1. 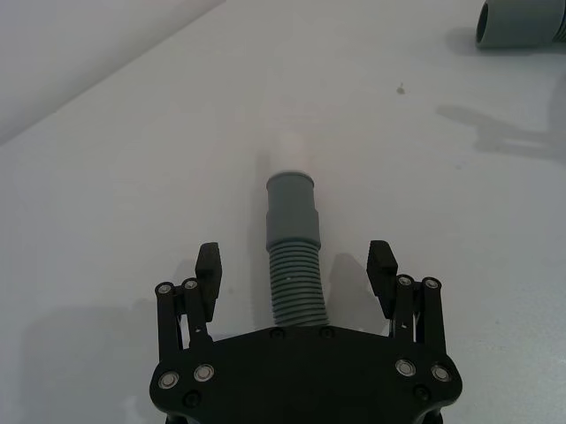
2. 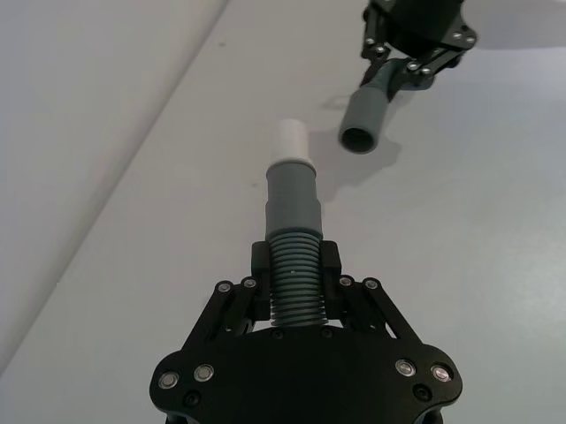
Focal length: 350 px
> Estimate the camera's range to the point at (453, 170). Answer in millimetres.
325 millimetres
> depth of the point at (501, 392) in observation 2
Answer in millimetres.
221 millimetres
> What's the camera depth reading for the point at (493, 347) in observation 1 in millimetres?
137 millimetres
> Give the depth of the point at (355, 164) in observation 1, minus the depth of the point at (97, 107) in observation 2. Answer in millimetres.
-173 millimetres
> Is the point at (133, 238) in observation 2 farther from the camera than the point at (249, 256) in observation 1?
yes
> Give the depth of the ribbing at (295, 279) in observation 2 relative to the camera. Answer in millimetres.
148 millimetres
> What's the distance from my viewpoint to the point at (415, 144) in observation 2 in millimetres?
348 millimetres
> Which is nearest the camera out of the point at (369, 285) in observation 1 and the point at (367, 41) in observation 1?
the point at (369, 285) in observation 1
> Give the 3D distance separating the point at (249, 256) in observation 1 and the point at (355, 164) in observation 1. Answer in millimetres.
71 millimetres
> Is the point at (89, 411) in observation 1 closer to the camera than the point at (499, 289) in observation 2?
yes
